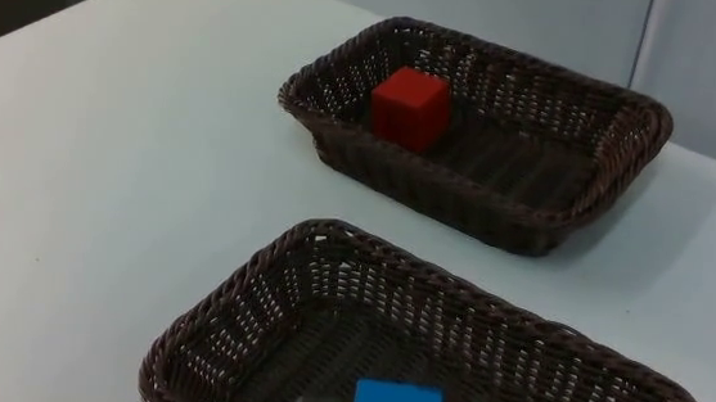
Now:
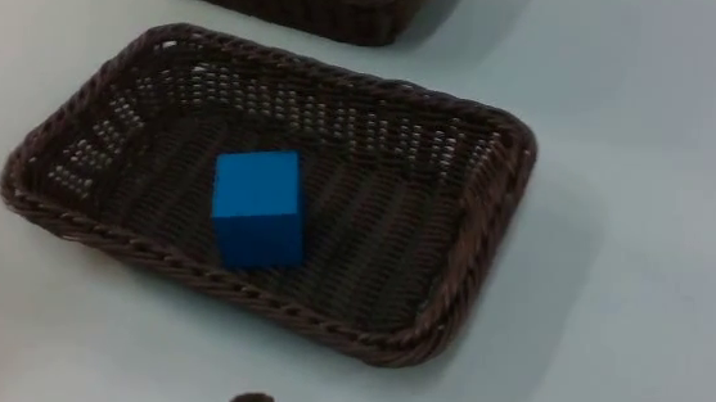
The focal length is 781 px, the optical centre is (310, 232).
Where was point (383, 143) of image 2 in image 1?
[533, 383]
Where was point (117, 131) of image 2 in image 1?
[257, 321]
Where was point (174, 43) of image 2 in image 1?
[324, 237]
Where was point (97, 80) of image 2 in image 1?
[247, 270]
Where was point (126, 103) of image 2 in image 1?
[270, 293]
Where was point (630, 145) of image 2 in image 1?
out of view
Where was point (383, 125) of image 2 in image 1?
[535, 365]
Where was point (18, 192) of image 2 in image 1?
[157, 386]
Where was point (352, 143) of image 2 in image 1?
[498, 375]
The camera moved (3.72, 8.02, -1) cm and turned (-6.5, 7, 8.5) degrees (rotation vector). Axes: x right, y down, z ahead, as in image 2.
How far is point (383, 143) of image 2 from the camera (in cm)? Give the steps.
Same point in image 1: (533, 383)
Lens distortion: small
Without the rotation = (533, 383) rotated by (6.5, -7, -8.5) degrees = (443, 264)
Parallax in y = 264 - 143 = 121 px
Pixels from centre = 264 - 232 = 32 px
Depth = (focal length * move down - pixels from centre * move ahead) / parallax = (781 * 8.02 - 32 * (-1)) / 121 = (6263.62 - (-32)) / 121 = 6295.62 / 121 = 52.0 cm
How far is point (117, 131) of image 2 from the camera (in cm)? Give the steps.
Same point in image 1: (257, 321)
Lens distortion: small
Without the rotation = (257, 321) rotated by (6.5, -7, -8.5) degrees = (168, 247)
Parallax in y = 247 - 131 = 116 px
Pixels from centre = 247 - 232 = 15 px
Depth = (focal length * move down - pixels from centre * move ahead) / parallax = (781 * 8.02 - 15 * (-1)) / 116 = (6263.62 - (-15)) / 116 = 6278.62 / 116 = 54.1 cm
